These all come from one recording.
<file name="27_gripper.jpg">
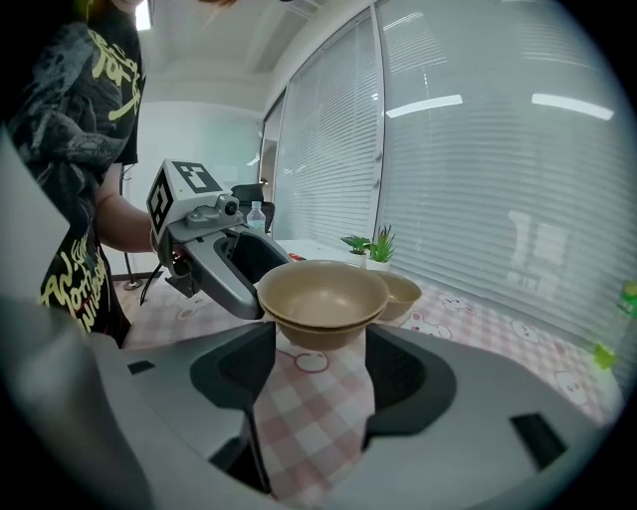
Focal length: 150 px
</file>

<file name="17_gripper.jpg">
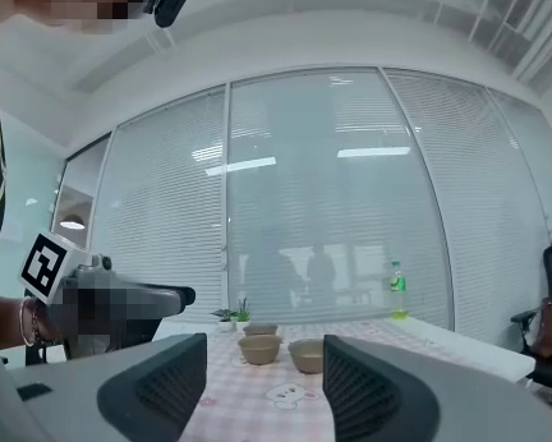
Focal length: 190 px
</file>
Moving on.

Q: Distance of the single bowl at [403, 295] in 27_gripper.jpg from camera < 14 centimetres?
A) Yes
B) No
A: B)
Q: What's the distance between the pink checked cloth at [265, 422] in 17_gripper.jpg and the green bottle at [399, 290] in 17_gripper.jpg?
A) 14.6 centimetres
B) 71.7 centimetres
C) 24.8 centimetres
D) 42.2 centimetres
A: B)
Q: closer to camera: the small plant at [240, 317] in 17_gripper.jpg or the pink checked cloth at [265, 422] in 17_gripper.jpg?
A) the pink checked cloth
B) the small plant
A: A)
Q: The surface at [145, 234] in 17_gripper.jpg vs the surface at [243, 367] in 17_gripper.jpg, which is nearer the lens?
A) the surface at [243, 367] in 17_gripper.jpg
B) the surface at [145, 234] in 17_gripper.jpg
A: A)
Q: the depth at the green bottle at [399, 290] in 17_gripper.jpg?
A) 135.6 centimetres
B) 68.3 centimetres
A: B)
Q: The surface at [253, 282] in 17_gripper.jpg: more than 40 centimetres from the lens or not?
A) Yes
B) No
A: A)
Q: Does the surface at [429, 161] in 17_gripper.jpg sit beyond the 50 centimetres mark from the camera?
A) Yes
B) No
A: A)
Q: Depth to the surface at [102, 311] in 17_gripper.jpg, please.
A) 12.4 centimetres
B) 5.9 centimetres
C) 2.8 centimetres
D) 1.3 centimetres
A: A)
